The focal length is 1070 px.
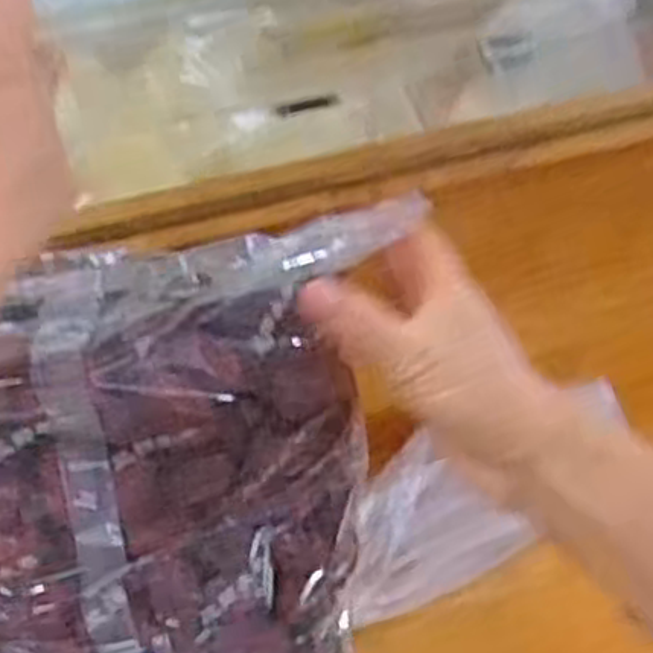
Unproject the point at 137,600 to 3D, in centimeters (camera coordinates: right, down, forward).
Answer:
(-8.1, 11.7, 45.1)

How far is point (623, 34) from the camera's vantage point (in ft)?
2.504

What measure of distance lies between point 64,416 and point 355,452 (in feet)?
0.486

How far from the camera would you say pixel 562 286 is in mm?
691

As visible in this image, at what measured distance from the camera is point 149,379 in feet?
1.362

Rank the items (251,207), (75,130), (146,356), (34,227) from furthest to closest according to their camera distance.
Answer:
1. (75,130)
2. (251,207)
3. (146,356)
4. (34,227)

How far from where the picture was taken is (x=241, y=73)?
0.686m

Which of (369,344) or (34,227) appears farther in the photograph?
(369,344)

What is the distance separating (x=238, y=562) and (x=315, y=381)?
0.283 feet

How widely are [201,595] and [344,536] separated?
81 millimetres

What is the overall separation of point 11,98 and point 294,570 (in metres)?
0.244

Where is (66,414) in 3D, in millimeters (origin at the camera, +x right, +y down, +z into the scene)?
(-102, 34, 412)

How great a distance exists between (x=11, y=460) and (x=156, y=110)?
0.954 ft

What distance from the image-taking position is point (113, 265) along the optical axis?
45.4 cm

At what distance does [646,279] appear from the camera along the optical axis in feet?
2.297

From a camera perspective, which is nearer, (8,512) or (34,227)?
(34,227)

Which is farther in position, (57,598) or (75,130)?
(75,130)

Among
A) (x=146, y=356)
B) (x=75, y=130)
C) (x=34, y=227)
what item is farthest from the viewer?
(x=75, y=130)

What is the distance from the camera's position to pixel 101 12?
2.625ft

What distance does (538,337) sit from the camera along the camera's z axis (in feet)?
2.306

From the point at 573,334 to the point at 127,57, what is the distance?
0.351m

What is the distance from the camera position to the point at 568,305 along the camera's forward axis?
698 mm
